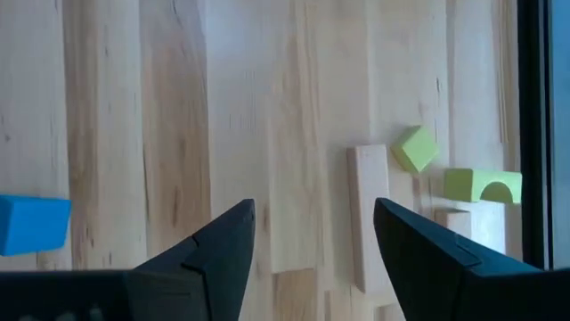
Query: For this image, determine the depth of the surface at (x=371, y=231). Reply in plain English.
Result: It's roughly 24.2 centimeters from the lens.
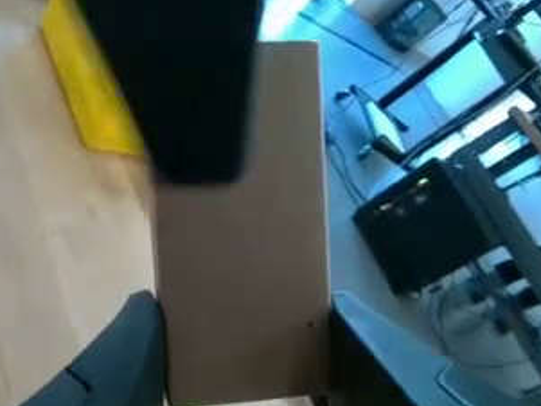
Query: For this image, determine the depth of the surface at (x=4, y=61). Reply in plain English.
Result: It's roughly 38.5 centimeters from the lens.
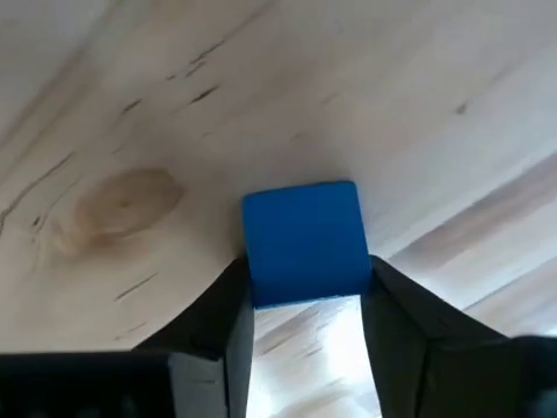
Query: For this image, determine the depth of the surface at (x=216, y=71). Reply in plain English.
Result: It's roughly 7.6 centimeters from the lens.
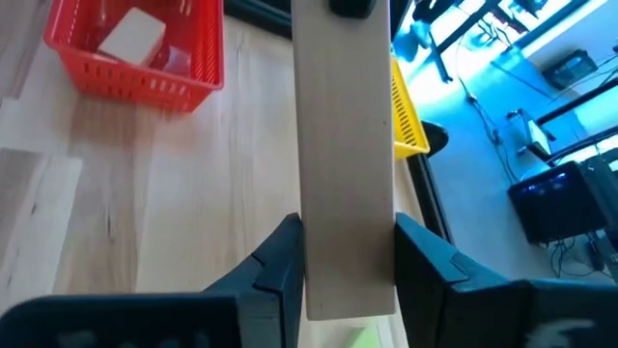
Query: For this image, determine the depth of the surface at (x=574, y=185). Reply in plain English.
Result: It's roughly 224.3 centimeters from the lens.
